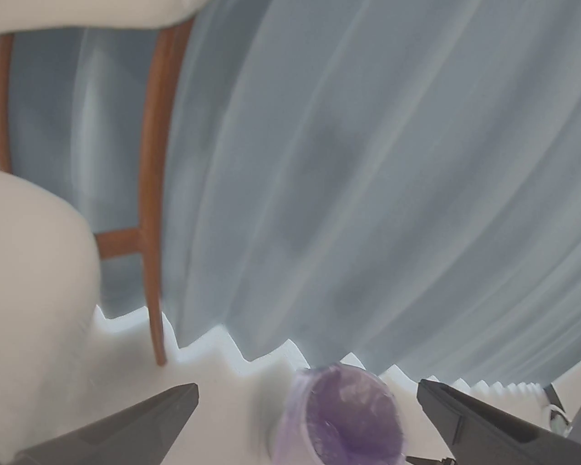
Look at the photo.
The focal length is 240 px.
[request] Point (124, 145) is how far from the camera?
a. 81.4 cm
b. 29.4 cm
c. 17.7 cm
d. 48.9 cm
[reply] b
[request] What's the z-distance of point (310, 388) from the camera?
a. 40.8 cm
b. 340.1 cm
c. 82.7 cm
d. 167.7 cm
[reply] a
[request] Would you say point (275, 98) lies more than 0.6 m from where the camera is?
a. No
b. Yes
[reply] a
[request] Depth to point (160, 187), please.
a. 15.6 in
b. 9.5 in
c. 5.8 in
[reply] b
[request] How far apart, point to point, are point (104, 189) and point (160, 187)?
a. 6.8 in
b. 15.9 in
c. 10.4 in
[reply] a
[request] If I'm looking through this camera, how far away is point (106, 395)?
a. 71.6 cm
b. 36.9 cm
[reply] b
